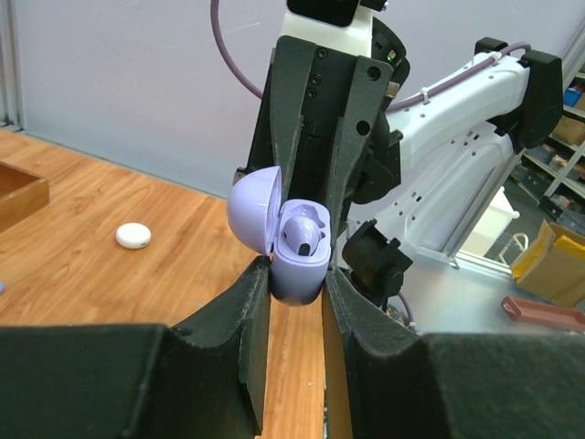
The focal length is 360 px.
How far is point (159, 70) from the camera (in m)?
0.708
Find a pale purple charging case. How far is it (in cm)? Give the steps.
Pixel: (257, 215)
Opposite edges: (250, 174), (321, 285)
Span in the image = √((321 - 250)² + (285 - 174)²) = 132 px
Actual span ≈ 4.6 cm
Depth = focal length × actual span / span in the image = 360 × 4.6 / 132 = 12.5 cm
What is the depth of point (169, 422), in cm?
4.3
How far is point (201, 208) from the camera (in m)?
0.681
